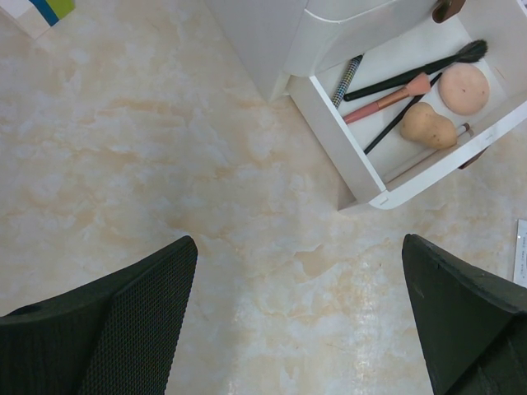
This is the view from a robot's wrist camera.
**Question:** If the arm carries something sideways from the peach puff at x=463, y=88 to the patterned pencil at x=346, y=80, which direction does it move across the picture, left or right?
Options: right | left
**Answer:** left

**Question:** To have a horizontal scan of the image reach the peach sponge at x=428, y=125 only after the patterned pencil at x=346, y=80, should it begin at the right or left edge?
Options: right | left
**Answer:** left

